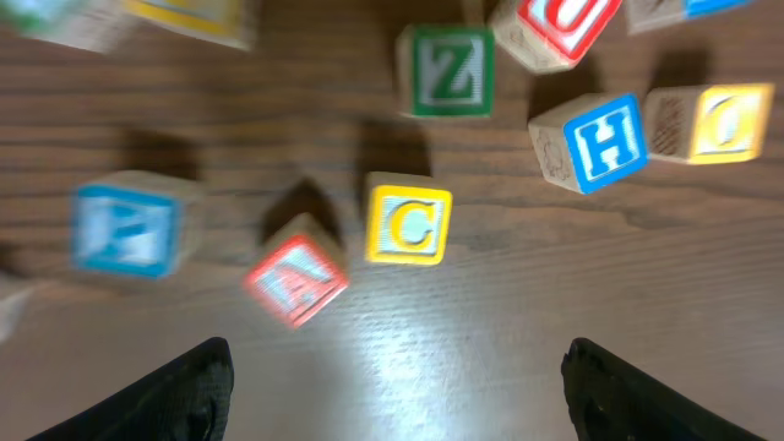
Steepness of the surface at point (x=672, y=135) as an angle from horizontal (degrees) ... 87
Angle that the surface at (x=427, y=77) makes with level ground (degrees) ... 4
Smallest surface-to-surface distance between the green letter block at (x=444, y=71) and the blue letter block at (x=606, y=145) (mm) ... 30
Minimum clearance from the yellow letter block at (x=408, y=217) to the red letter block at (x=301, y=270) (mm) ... 9
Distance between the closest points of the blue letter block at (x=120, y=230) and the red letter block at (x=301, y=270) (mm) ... 24
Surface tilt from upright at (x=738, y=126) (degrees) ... 88
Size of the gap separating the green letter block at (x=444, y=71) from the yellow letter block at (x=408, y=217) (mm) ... 24
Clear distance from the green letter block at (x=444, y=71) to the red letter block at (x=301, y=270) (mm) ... 55
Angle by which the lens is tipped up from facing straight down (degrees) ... 17
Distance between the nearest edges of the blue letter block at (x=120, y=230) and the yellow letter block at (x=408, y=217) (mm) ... 65
